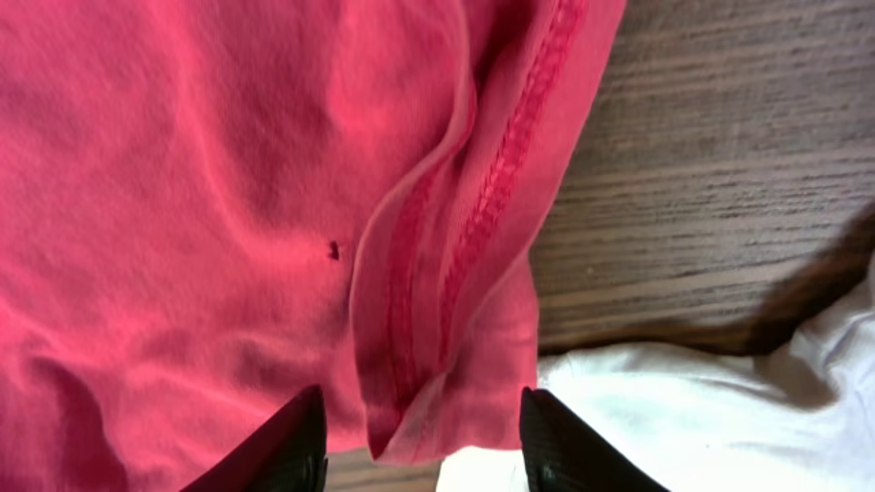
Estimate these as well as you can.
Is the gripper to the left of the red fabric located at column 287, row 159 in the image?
no
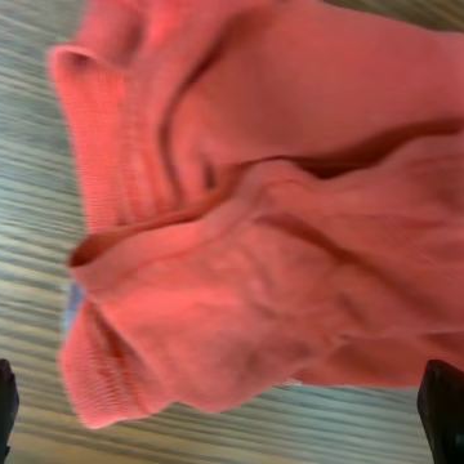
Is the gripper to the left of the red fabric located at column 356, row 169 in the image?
yes
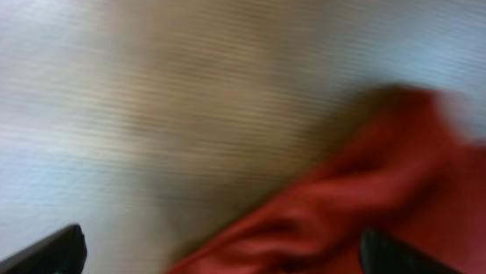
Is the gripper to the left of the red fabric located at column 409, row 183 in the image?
yes
